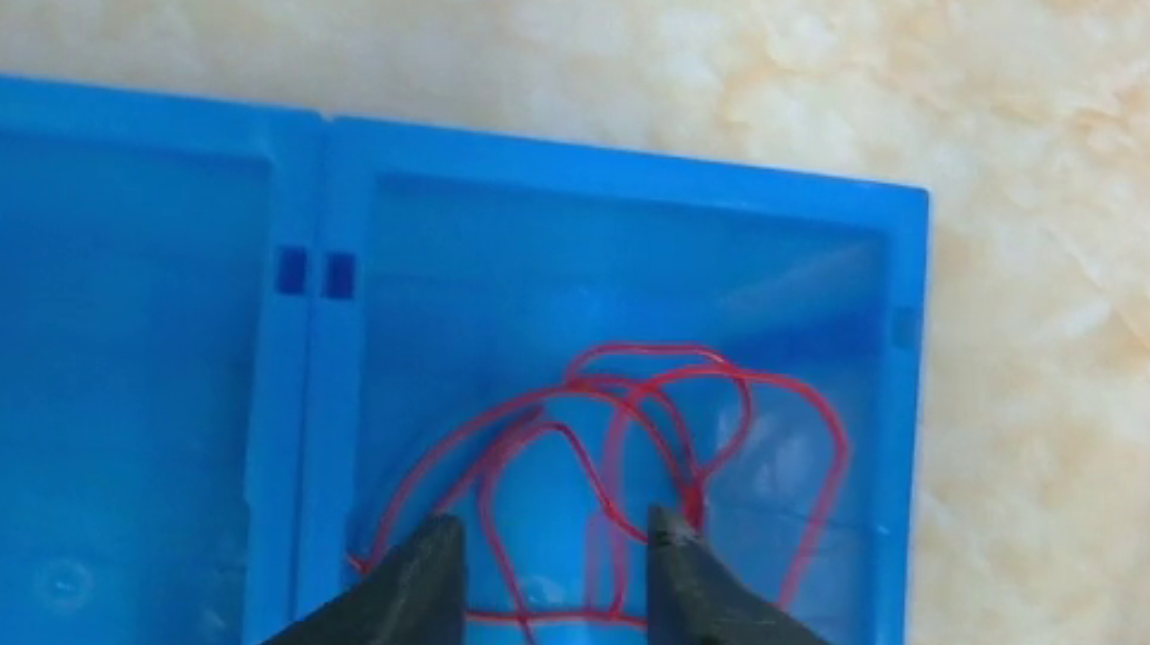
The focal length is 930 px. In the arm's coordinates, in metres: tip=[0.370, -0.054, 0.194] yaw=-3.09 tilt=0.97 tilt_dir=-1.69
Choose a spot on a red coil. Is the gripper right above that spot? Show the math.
Red coil: pixel (605, 484)
Where the gripper would land: (439, 510)
Gap right in the image ≈ 0.059 m
Gap up in the image ≈ 0.009 m
Image right, in the arm's axes = (cos(yaw), sin(yaw)) = (cos(-3.09), sin(-3.09)) = (-0.999, -0.052)
Image up, in the arm's axes = (-sin(yaw), cos(yaw)) = (0.052, -0.999)
Move = gap right * image right + gap up * image up = 0.059 * (-0.999, -0.052) + 0.009 * (0.052, -0.999) = (-0.058, -0.012) m
New position = tip + move = (0.370, -0.054) + (-0.058, -0.012) = (0.312, -0.066) m
Distance to move = sqrt((-0.058)^2 + (-0.012)^2) = 0.059 m
Lined up (within 0.02 m)? 0.059 >= 0.02, so no
